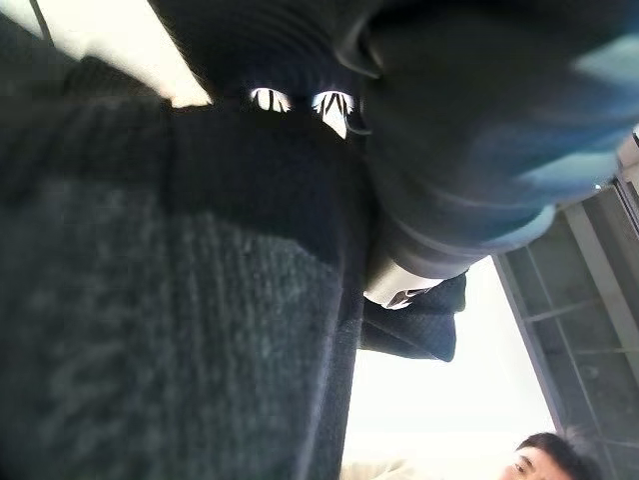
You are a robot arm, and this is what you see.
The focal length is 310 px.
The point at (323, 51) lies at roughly 9.4 cm from the camera.
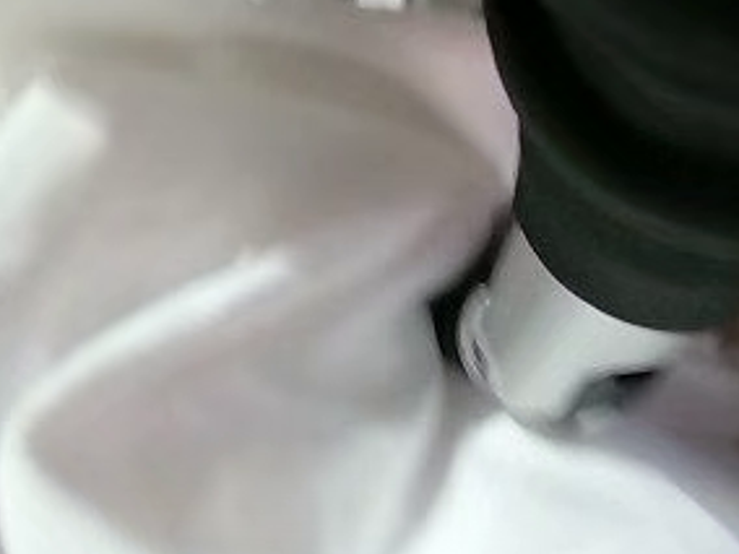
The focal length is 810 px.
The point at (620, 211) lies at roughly 6.8 cm from the camera.
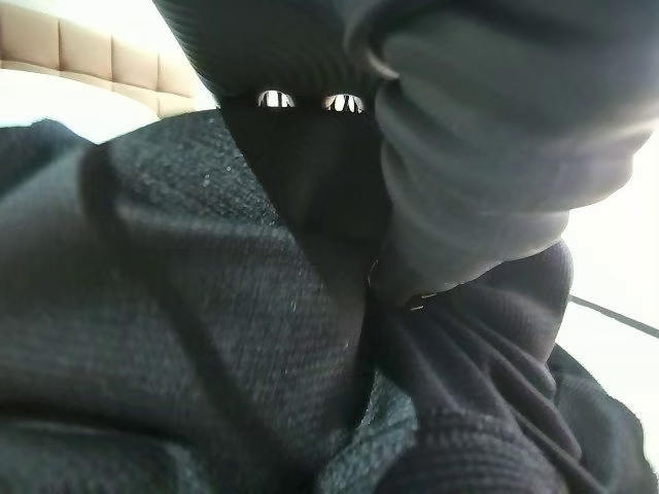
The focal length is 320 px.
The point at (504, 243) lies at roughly 7.6 cm from the camera.
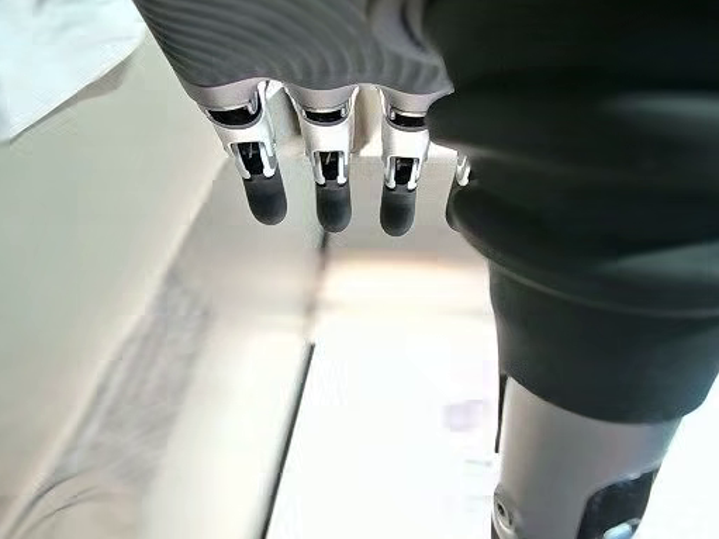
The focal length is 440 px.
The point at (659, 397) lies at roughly 6.0 cm from the camera.
